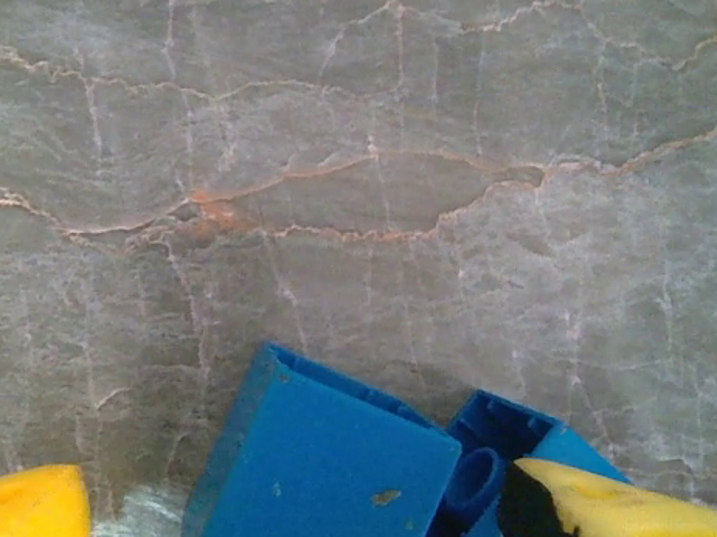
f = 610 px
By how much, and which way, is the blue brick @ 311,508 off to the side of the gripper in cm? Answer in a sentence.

The sideways correction needed to align the end effector with the blue brick @ 311,508 is 0.4 centimeters right.

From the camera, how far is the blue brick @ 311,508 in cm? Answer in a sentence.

The camera is separated from the blue brick @ 311,508 by 9.0 centimeters.

